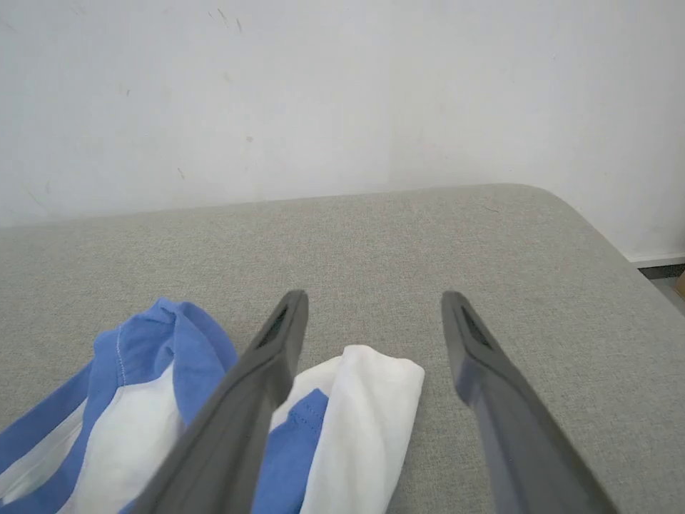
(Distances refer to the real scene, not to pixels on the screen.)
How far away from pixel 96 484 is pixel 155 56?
1.665ft

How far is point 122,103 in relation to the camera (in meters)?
0.532

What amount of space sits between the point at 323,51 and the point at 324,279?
342 millimetres

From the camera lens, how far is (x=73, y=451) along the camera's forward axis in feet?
0.705

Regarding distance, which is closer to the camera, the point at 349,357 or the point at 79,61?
the point at 349,357

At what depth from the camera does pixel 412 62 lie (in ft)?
1.634

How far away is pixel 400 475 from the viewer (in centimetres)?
20.5

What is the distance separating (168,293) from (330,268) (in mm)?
151

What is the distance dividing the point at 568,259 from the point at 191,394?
1.182 feet

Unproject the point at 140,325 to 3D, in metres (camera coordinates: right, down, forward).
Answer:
(-0.137, 0.046, 0.251)

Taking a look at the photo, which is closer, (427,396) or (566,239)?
(427,396)

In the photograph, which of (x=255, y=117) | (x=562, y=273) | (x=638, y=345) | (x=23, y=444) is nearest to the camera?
(x=23, y=444)

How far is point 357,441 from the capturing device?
0.196m

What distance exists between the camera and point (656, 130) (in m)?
0.564

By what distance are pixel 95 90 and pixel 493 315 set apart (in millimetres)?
604

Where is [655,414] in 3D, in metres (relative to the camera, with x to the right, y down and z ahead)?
(0.215, 0.109, 0.217)

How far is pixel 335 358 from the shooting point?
25.2 cm

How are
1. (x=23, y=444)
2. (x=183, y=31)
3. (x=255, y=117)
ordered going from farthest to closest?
(x=255, y=117), (x=183, y=31), (x=23, y=444)

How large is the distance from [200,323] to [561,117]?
2.033 ft

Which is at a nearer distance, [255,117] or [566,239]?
[566,239]

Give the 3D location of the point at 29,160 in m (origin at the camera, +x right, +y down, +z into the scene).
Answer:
(-0.497, -0.154, 0.588)

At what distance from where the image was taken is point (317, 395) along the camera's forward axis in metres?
0.219

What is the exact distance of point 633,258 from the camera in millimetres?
756
